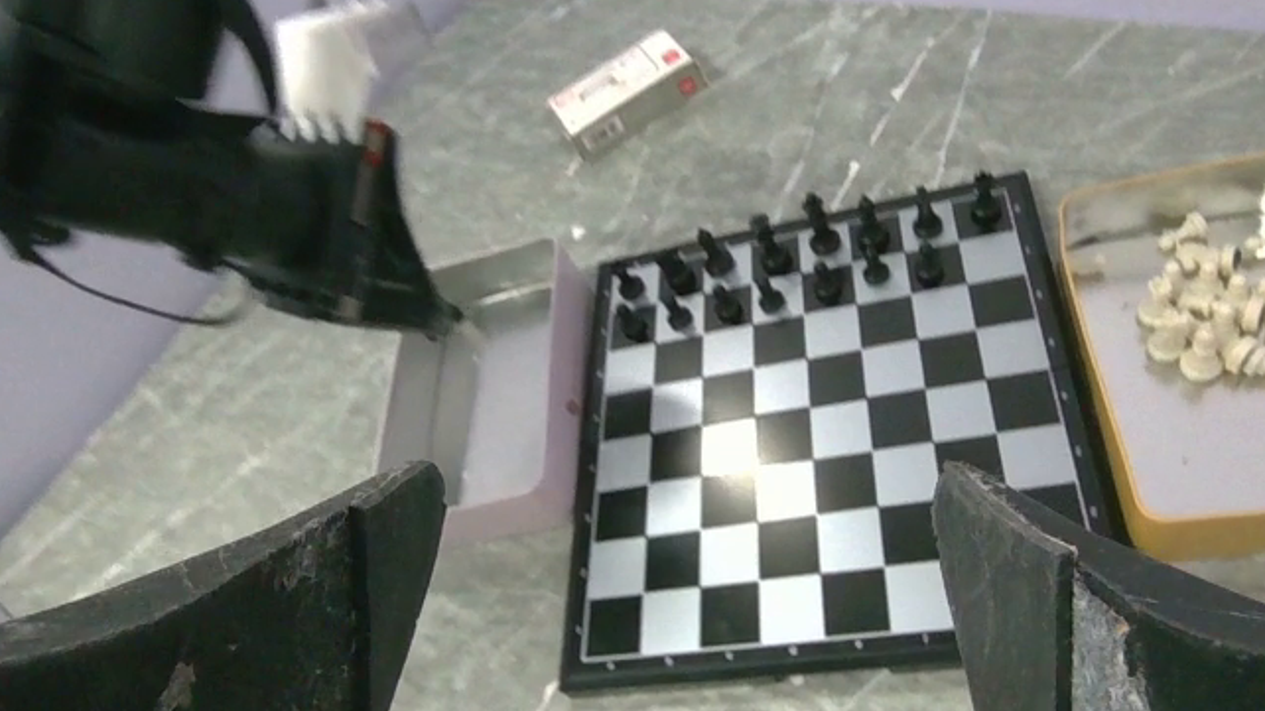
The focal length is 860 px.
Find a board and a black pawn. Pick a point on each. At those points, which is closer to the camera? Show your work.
Board: pixel (775, 424), depth: about 47.7 cm
Black pawn: pixel (822, 241), depth: about 52.6 cm
Comparison: 47.7 < 52.6
Answer: board
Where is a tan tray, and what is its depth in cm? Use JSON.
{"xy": [1258, 467], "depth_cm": 39.8}
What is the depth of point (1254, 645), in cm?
6.6
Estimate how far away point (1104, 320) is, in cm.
46.3
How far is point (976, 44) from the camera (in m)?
0.61
